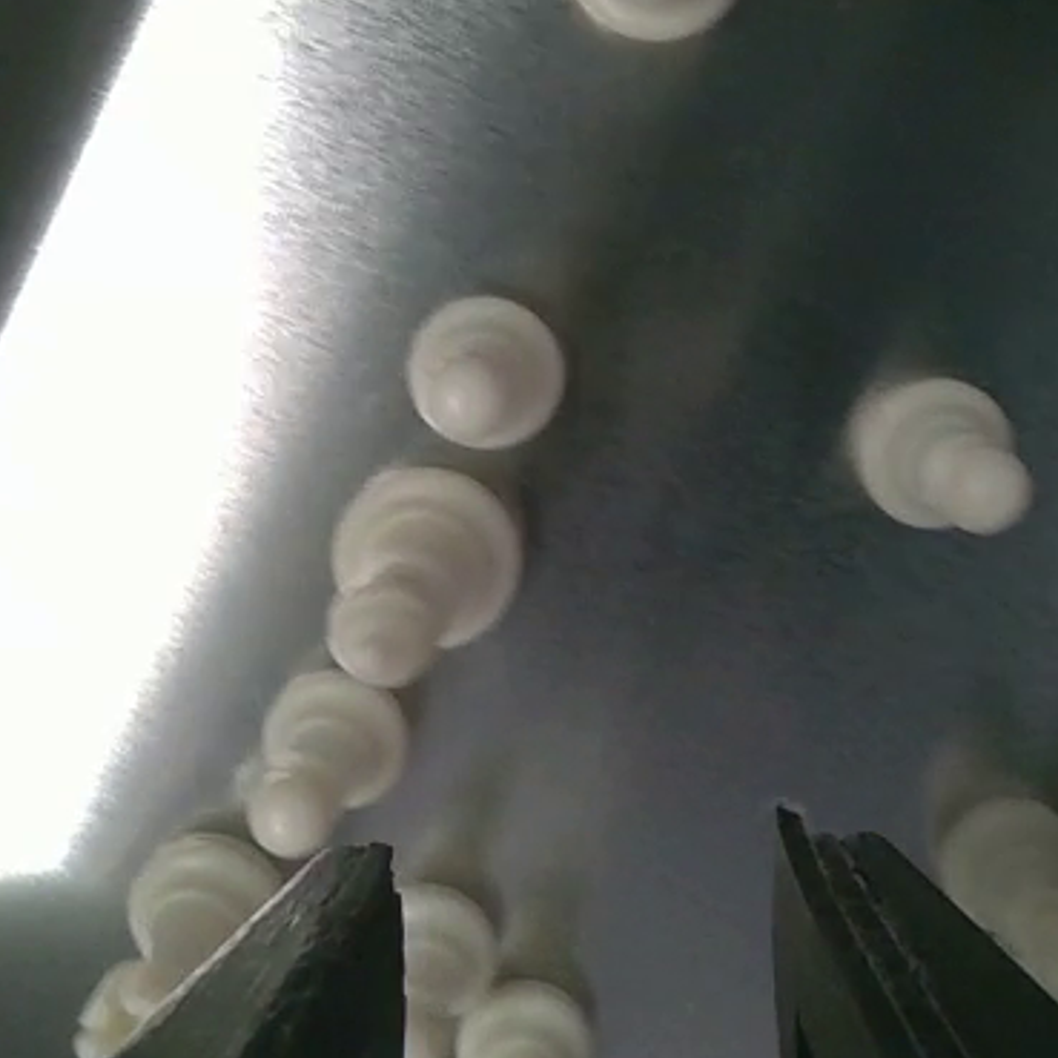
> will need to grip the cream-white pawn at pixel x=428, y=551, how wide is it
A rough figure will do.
20 mm
